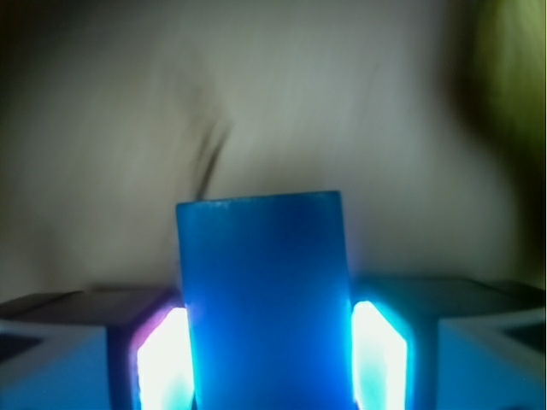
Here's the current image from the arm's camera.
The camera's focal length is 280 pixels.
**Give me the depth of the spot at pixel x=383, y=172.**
79 mm

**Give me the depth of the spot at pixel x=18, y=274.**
85 mm

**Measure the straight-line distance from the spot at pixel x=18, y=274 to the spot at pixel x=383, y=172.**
118 mm

